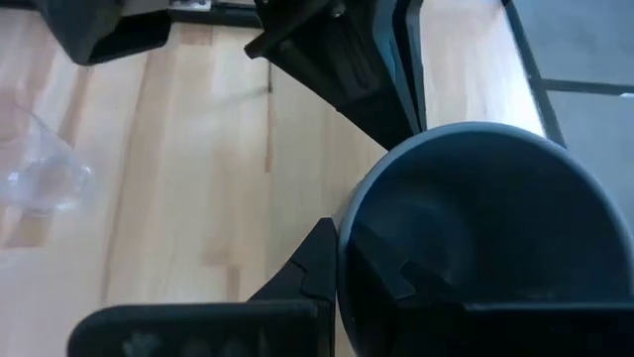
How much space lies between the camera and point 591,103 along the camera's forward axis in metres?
1.315

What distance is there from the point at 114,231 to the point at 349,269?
11.45 inches

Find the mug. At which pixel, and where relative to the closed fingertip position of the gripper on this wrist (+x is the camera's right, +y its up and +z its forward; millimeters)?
(391, 268), offset (6, -1, -37)

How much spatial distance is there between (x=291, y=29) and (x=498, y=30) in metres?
0.235

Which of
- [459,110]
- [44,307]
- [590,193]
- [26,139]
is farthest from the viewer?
[26,139]

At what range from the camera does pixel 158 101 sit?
35.9 cm

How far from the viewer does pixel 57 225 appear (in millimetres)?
296

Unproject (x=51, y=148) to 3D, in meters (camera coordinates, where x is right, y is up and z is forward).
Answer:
(-0.267, 0.030, 0.323)

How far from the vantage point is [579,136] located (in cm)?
122.6

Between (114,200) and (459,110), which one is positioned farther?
(114,200)

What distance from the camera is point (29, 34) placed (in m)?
0.369

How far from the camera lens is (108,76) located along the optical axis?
0.362 meters

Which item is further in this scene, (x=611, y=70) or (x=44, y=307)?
(x=611, y=70)

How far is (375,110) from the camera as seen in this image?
12.2 centimetres

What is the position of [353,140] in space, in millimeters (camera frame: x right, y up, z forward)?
(23, 24, 205)

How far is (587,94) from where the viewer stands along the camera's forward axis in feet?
4.380

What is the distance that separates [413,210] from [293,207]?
2.65 inches

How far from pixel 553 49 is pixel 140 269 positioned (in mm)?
1784
